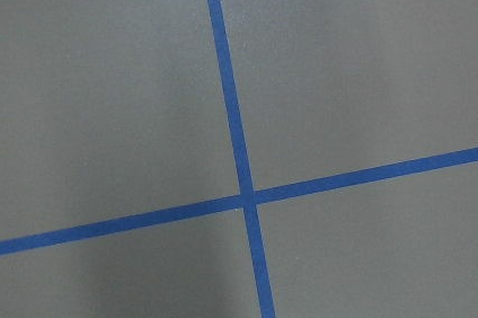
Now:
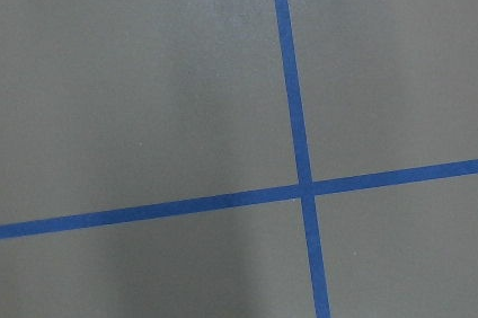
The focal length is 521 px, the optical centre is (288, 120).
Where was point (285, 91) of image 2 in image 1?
[224, 105]
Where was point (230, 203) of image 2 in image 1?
[175, 216]
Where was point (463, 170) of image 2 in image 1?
[398, 172]
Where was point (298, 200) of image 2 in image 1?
[240, 209]
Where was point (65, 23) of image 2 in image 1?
[8, 49]
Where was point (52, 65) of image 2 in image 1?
out of view
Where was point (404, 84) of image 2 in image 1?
[338, 92]
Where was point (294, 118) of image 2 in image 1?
[234, 131]
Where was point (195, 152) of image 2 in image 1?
[139, 169]
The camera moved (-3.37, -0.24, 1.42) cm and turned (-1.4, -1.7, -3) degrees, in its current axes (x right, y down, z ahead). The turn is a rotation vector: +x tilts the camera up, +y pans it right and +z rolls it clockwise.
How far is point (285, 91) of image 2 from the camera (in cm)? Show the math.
Match in image 1: (224, 105)
Lens distortion: small
With the camera's turn undone = (224, 105) rotated by (1.4, 1.7, 3) degrees = (241, 89)
Parallax in x = 241 - 285 = -44 px
Pixels from centre = 241 - 288 = -47 px
Depth = (focal length * move right - pixels from centre * move ahead) / parallax = (521 * (-3.37) - (-47) * 1.42) / (-44) = (-1755.77 - (-66.74)) / (-44) = -1689.03 / (-44) = 38.4 cm
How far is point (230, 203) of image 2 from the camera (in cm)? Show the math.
Match in image 1: (175, 216)
Lens distortion: small
With the camera's turn undone = (175, 216) rotated by (1.4, 1.7, 3) degrees = (187, 197)
Parallax in x = 187 - 230 = -43 px
Pixels from centre = 187 - 288 = -101 px
Depth = (focal length * move right - pixels from centre * move ahead) / parallax = (521 * (-3.37) - (-101) * 1.42) / (-43) = (-1755.77 - (-143.42)) / (-43) = -1612.35 / (-43) = 37.5 cm
